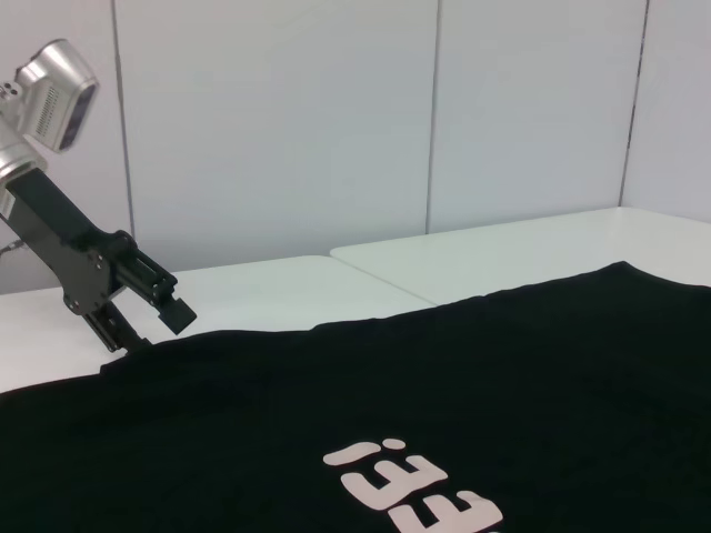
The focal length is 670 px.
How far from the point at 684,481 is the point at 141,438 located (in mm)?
310

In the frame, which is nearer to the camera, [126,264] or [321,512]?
[321,512]

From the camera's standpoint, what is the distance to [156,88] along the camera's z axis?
2.435 ft

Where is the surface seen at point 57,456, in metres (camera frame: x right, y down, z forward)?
(-0.172, 0.107, 0.383)

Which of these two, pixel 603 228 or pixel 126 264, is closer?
pixel 126 264

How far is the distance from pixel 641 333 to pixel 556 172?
0.523 meters

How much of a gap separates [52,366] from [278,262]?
33.0 centimetres

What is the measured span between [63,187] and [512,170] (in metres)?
0.625

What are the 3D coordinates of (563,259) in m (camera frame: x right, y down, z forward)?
(0.248, -0.011, 0.832)

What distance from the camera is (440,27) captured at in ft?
2.908

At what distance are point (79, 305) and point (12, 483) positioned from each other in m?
0.172

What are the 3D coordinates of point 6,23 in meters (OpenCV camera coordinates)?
(-0.346, -0.237, 0.658)

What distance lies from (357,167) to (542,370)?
1.492 ft

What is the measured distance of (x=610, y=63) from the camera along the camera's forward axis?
41.52 inches

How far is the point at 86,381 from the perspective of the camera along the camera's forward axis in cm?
46.9

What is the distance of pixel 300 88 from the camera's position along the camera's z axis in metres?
0.818

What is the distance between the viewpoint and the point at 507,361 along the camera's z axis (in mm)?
524

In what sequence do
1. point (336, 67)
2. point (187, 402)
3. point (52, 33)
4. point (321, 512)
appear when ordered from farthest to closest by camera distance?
point (336, 67) > point (52, 33) > point (187, 402) > point (321, 512)

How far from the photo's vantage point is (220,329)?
0.585 metres

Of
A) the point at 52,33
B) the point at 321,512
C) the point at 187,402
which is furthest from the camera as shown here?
the point at 52,33

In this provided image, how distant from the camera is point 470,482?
36.5 cm

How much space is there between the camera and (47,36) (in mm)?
680

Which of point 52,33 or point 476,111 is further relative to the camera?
point 476,111
